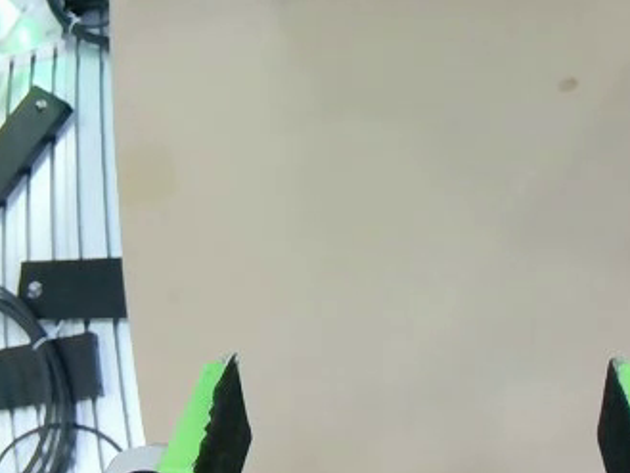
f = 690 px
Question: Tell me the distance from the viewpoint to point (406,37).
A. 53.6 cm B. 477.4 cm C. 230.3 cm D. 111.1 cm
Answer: A

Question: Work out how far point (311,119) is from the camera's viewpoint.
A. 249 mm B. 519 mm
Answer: B

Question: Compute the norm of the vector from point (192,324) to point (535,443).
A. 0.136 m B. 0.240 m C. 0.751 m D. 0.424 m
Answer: B

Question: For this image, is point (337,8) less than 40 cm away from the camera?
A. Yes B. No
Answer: B

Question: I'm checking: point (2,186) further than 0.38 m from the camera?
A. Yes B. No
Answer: A

